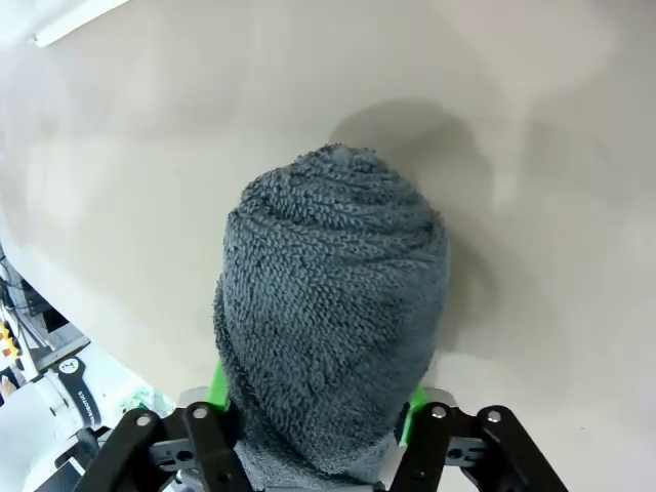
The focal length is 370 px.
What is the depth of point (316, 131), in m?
0.149
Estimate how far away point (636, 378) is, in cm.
11.4
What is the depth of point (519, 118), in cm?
11.0
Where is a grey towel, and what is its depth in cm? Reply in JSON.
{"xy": [334, 318], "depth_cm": 9.1}
